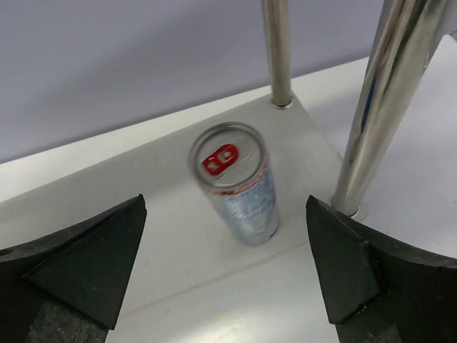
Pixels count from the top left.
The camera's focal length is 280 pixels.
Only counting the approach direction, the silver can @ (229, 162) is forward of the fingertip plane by 32 mm.
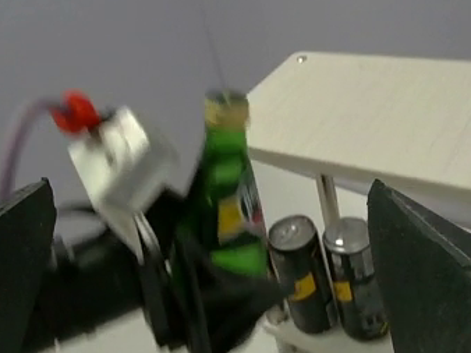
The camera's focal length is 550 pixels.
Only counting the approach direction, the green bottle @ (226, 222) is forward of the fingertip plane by 95 mm.
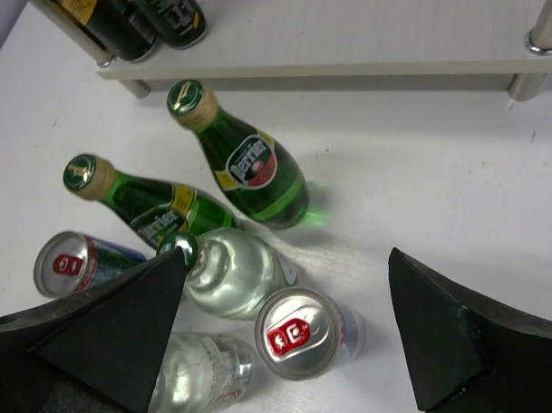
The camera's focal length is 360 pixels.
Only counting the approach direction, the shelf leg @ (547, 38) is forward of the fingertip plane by 207 mm.
